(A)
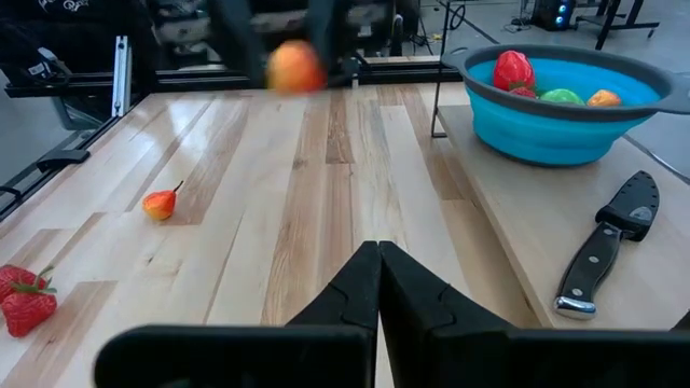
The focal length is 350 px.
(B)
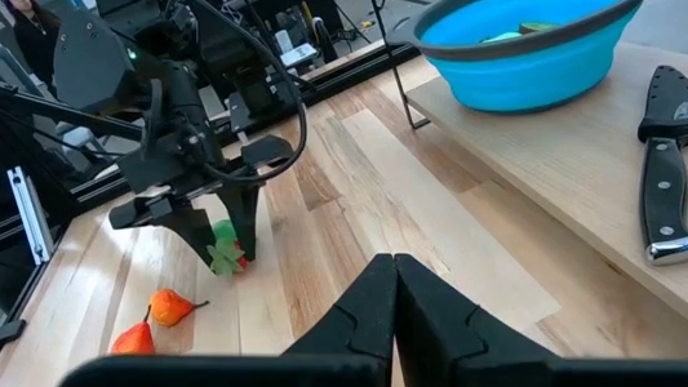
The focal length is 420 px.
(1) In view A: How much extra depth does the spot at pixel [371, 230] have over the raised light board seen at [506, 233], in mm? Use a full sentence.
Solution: The depth of the spot at pixel [371, 230] minus the depth of the raised light board seen at [506, 233] comes out to 74 mm.
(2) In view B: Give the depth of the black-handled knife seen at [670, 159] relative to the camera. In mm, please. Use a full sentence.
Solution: The camera sees the black-handled knife seen at [670, 159] at a depth of 247 mm.
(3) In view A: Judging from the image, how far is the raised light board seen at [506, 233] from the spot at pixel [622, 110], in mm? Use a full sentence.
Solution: A straight line from the raised light board seen at [506, 233] to the spot at pixel [622, 110] would be 136 mm long.
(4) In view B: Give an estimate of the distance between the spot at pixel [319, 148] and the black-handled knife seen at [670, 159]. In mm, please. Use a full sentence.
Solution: The segment joining the spot at pixel [319, 148] and the black-handled knife seen at [670, 159] has a length of 396 mm.
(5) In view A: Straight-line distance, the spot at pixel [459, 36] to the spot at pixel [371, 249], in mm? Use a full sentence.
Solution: The real-world distance between the spot at pixel [459, 36] and the spot at pixel [371, 249] is approximately 4110 mm.
